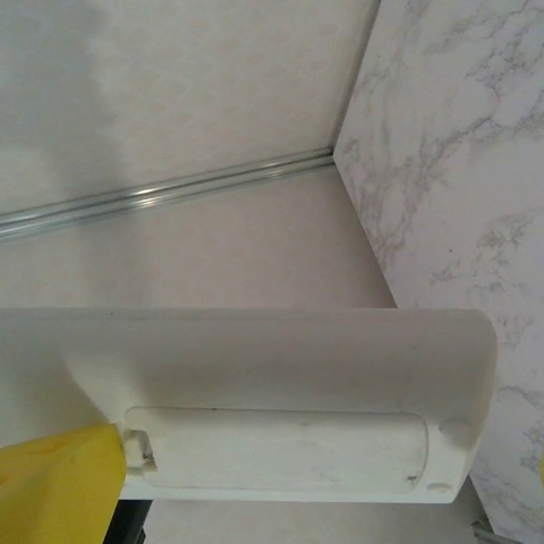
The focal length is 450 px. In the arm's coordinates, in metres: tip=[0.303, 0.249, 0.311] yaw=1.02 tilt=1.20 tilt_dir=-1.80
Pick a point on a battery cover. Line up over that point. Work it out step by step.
Battery cover: pixel (280, 447)
Where the gripper would land: (333, 447)
Gap right in the image ~ -0.004 m
Gap up in the image ~ 0.001 m
Image right, in the arm's axes = (cos(yaw), sin(yaw)) = (cos(1.02), sin(1.02)) = (0.523, 0.852)
Image up, in the arm's axes = (-sin(yaw), cos(yaw)) = (-0.852, 0.523)
Move = gap right * image right + gap up * image up = -0.004 * (0.523, 0.852) + 0.001 * (-0.852, 0.523) = (-0.003, -0.003) m
Goal = tip + move = (0.303, 0.249) + (-0.003, -0.003) = (0.300, 0.246) m
Distance to move = sqrt((-0.003)**2 + (-0.003)**2) = 0.004 m
Lined up before the move (within 0.02 m)? 0.004 < 0.02, so yes
